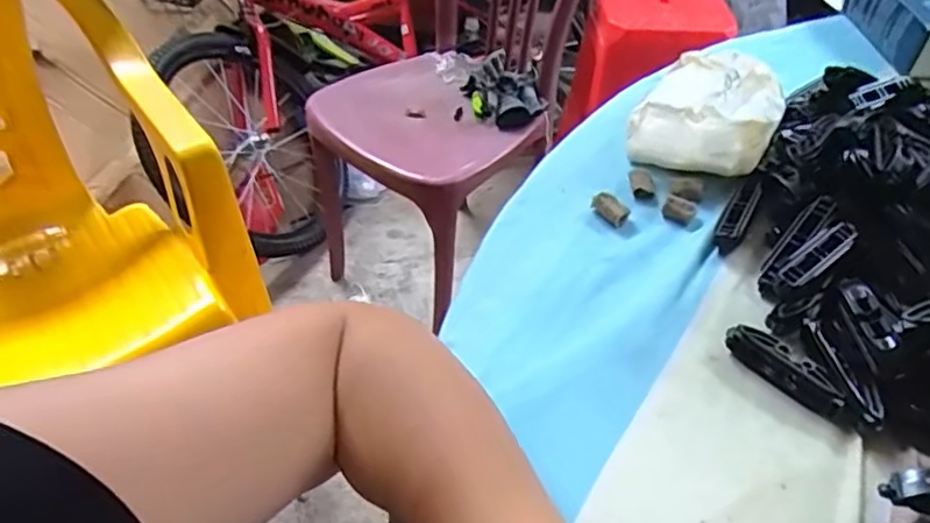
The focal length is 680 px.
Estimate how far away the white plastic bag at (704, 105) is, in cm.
53.8
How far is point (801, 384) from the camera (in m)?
0.385
